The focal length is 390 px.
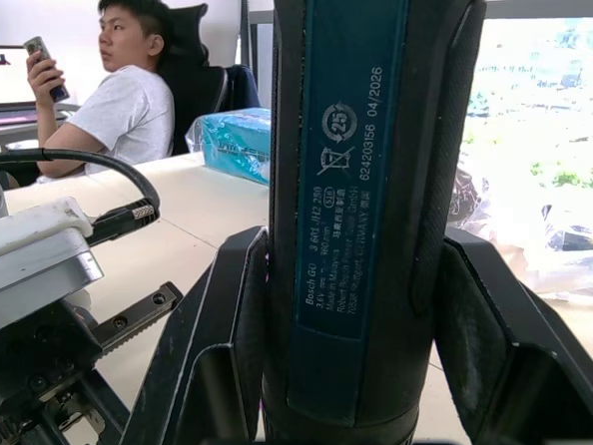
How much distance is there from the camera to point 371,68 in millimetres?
61

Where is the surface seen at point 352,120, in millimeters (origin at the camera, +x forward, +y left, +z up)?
(63, -9, 16)

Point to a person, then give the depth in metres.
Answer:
(121, 93), 0.881 metres

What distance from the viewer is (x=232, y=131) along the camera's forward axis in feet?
2.087

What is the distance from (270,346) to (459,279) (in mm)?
41

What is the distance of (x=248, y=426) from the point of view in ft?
0.221

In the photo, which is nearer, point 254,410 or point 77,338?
point 254,410

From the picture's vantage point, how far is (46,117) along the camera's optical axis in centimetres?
87.3

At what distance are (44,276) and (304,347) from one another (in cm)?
7.7

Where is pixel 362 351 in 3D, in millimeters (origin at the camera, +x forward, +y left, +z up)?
(76, -13, -25)

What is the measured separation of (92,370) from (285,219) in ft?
0.396

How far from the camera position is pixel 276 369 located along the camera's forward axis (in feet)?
0.276

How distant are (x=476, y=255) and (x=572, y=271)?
1.183 feet

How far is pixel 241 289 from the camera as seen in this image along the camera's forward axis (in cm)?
6.7

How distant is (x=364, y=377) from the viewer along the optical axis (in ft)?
0.256

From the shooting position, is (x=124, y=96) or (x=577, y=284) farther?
(x=124, y=96)

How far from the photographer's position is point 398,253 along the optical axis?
69mm
